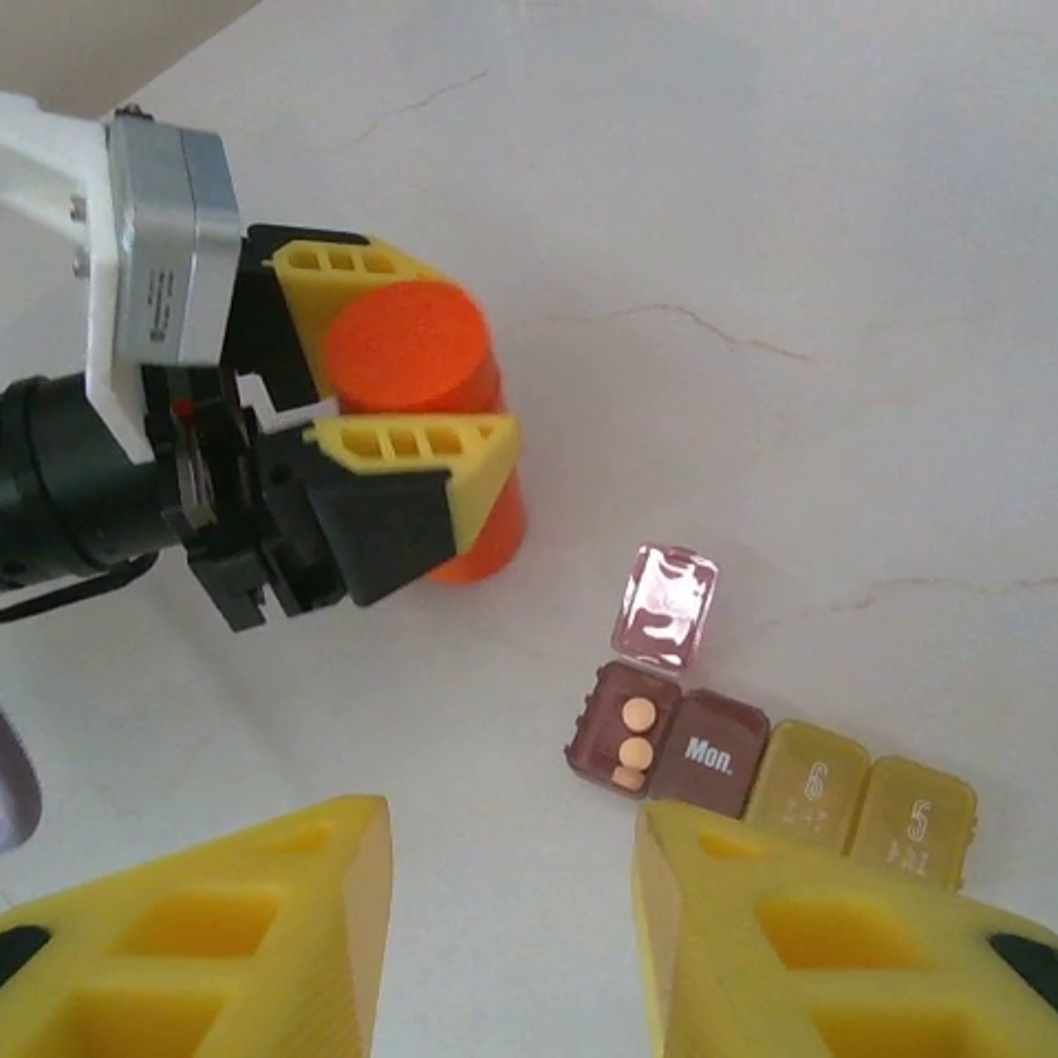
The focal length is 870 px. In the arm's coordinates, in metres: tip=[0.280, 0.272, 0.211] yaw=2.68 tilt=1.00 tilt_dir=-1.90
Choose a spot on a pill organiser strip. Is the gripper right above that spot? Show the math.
Pill organiser strip: pixel (770, 772)
Spot straight below the gripper: (640, 954)
Gap right in the image ≈ 0.043 m
Gap up in the image ≈ 0.047 m
Image right, in the arm's axes = (cos(yaw), sin(yaw)) = (cos(2.68), sin(2.68)) = (-0.895, 0.445)
Image up, in the arm's axes = (-sin(yaw), cos(yaw)) = (-0.445, -0.895)
Move = gap right * image right + gap up * image up = 0.043 * (-0.895, 0.445) + 0.047 * (-0.445, -0.895) = (-0.059, -0.023) m
Goal = tip + move = (0.280, 0.272) + (-0.059, -0.023) = (0.221, 0.249) m
Distance to move = sqrt((-0.059)^2 + (-0.023)^2) = 0.063 m
Lined up (within 0.02 m)? 0.063 >= 0.02, so no
